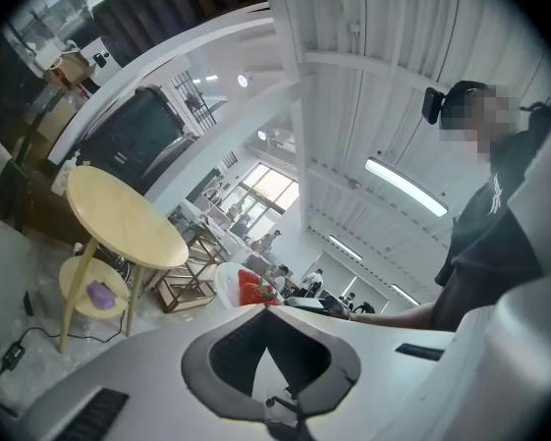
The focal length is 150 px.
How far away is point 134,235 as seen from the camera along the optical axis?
13.36 inches

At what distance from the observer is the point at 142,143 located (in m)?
0.863

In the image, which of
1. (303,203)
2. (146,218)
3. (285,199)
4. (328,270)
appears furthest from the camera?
(285,199)

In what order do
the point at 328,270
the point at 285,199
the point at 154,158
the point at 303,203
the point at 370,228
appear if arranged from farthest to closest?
the point at 285,199, the point at 328,270, the point at 303,203, the point at 370,228, the point at 154,158

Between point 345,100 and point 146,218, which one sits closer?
point 146,218

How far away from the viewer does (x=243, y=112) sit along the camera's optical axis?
3.826ft

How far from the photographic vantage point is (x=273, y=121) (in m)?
5.316

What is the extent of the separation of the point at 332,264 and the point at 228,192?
4830 millimetres

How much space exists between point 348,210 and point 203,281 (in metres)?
3.115

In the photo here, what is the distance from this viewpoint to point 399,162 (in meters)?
1.499

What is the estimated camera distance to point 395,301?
379.8cm

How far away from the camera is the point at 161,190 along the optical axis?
964 millimetres

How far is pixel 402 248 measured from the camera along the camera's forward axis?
2631mm

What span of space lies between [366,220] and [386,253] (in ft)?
4.045

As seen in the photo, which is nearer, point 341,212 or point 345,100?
point 345,100

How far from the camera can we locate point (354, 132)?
65.59 inches

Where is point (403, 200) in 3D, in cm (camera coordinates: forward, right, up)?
(187.0, 193.7, 32.0)

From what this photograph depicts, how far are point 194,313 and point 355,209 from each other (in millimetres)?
3218

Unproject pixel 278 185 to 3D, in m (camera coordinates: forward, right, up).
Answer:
(5.836, 0.121, 1.413)

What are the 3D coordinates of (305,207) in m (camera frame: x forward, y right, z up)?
(4.148, 0.860, 0.364)

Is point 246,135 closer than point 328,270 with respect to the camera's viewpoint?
Yes

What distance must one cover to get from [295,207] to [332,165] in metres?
3.127

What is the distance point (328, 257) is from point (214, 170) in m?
4.413
